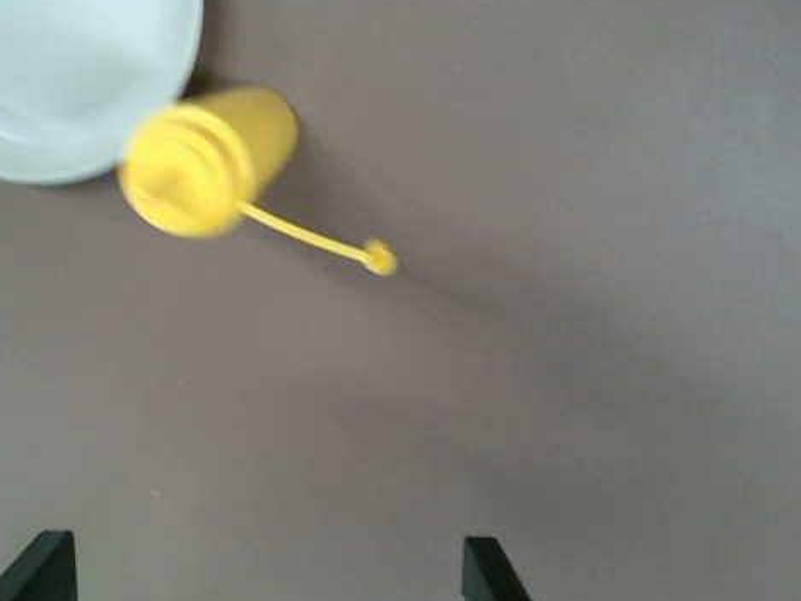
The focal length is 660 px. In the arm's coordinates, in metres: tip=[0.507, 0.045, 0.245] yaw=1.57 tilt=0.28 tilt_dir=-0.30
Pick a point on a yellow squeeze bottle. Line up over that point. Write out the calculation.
Yellow squeeze bottle: pixel (198, 163)
Going straight down, the gripper lands at: (329, 255)
Error right in the picture ≈ -0.035 m
Error up in the picture ≈ 0.080 m
Picture right, in the arm's axes = (cos(yaw), sin(yaw)) = (cos(1.57), sin(1.57)) = (0.001, 1.000)
Picture up, in the arm's axes = (-sin(yaw), cos(yaw)) = (-1.000, 0.001)
Move = error right · picture right + error up · picture up = -0.035 · (0.001, 1.000) + 0.080 · (-1.000, 0.001) = (-0.080, -0.035) m
Target = tip + move = (0.507, 0.045) + (-0.080, -0.035) = (0.427, 0.010) m
Distance to move = √((-0.080)² + (-0.035)²) = 0.087 m
Lined up already (within 0.02 m)? 0.087 ≥ 0.02, so no
